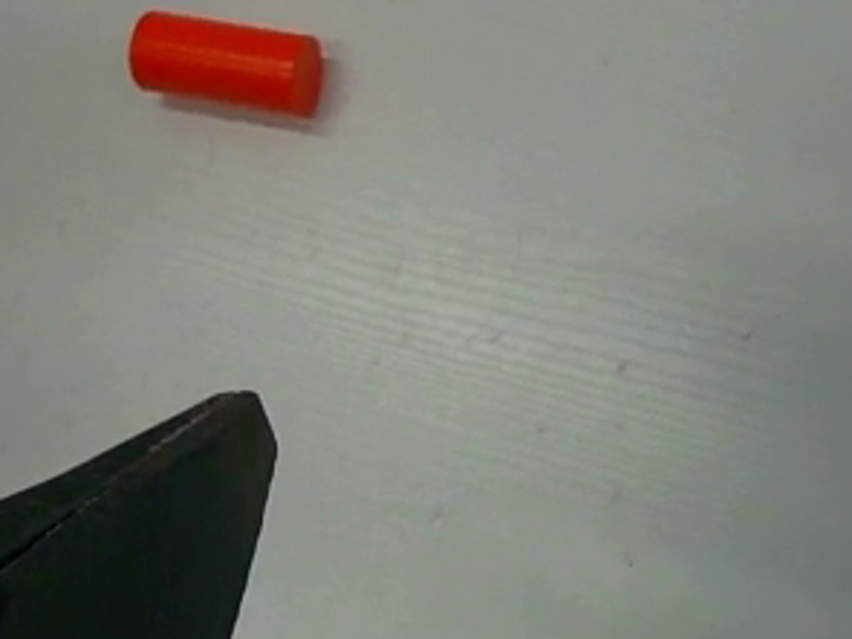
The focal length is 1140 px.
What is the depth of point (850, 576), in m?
0.299
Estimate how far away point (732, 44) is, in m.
0.333
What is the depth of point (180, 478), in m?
0.121
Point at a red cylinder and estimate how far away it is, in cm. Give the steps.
Position in the image: (183, 56)
Opposite edges: (130, 47), (321, 78)
Size in pixels = sqrt((321 - 130)^2 + (78 - 47)^2) = 193 px
True size ≈ 5.3 cm
Distance = focal length * true size / size in pixels = 1140 * 5.3 / 193 = 31.3 cm
